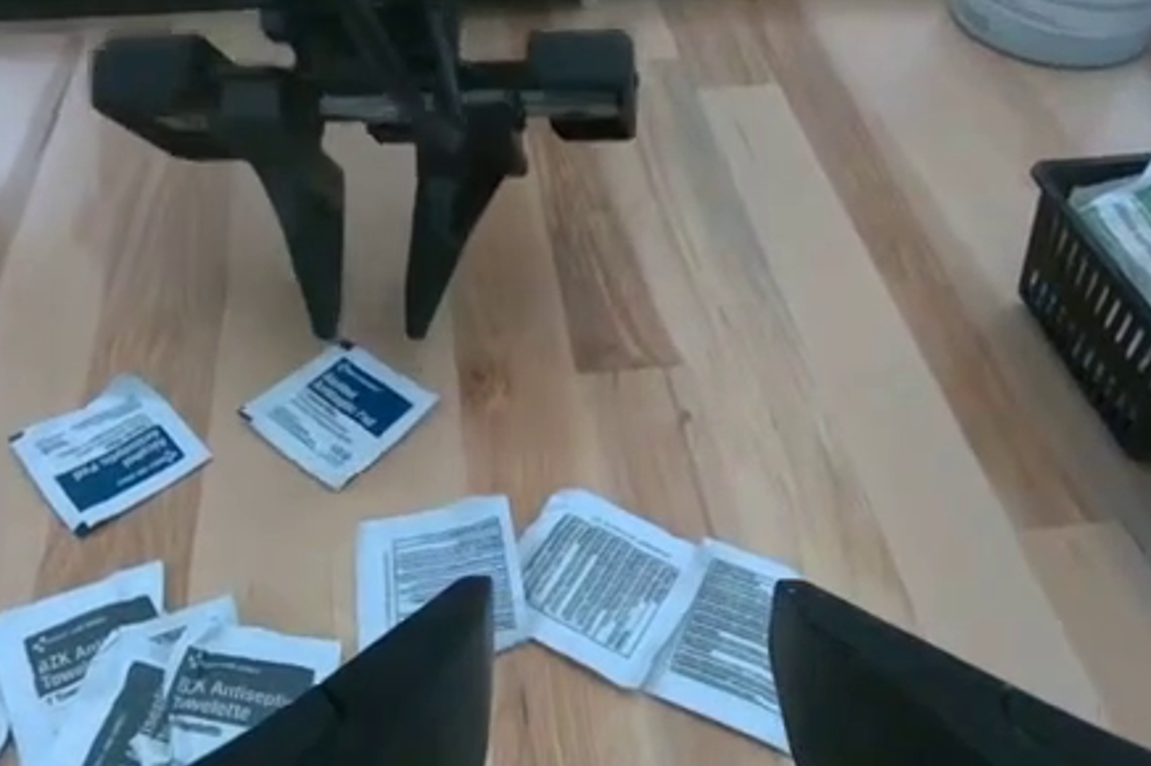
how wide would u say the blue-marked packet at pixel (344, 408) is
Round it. 5 cm
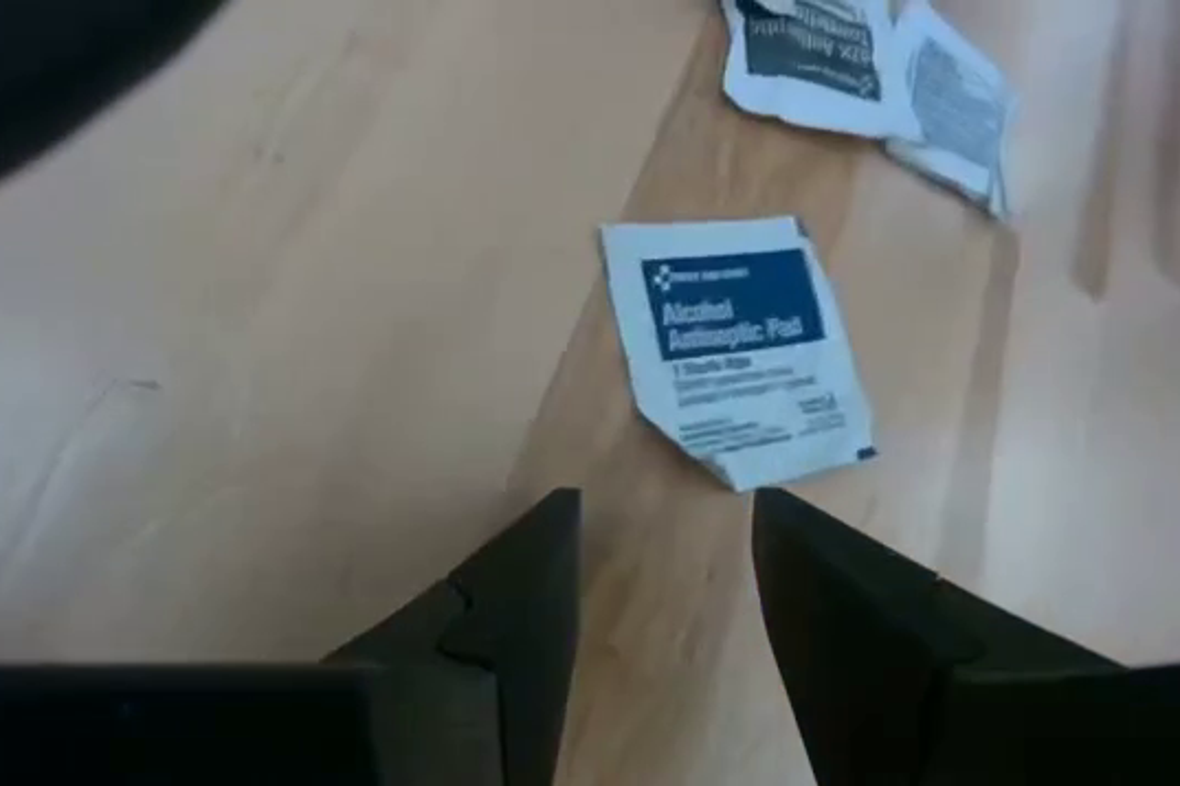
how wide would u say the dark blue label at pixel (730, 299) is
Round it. 2 cm
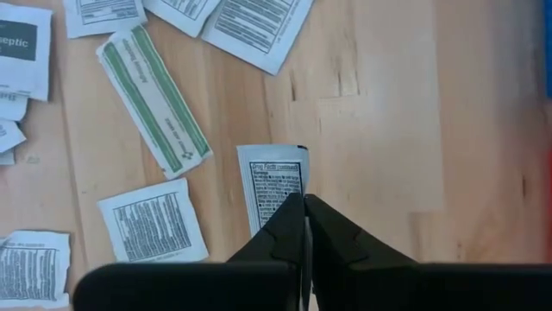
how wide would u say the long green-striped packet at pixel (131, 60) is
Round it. 3 cm
